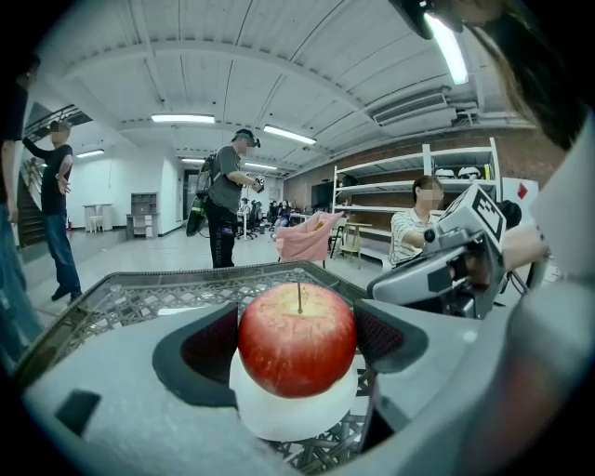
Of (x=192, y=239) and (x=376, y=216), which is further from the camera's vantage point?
(x=192, y=239)

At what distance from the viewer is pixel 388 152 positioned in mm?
2587

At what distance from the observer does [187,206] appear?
17.035 feet

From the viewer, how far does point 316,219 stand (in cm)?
201.4

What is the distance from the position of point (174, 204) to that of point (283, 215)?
4175mm

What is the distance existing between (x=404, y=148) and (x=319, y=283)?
11.414ft

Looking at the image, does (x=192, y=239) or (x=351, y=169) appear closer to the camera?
(x=351, y=169)

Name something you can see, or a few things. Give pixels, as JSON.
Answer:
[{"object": "plate", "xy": [298, 417]}, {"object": "apple", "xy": [298, 339]}]

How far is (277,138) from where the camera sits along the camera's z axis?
3249mm

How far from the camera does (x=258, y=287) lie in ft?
1.062

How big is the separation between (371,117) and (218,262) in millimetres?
3448

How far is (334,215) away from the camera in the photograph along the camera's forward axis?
175.1 cm

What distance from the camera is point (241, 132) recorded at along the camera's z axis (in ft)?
3.940

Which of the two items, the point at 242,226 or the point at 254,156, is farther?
the point at 254,156

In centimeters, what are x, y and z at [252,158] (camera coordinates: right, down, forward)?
(-169.9, -286.3, 480.6)

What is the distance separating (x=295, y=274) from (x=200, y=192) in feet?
4.256

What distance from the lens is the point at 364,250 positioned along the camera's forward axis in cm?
276.2

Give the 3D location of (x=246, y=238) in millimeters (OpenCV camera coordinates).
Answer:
(-1484, 131, 3984)
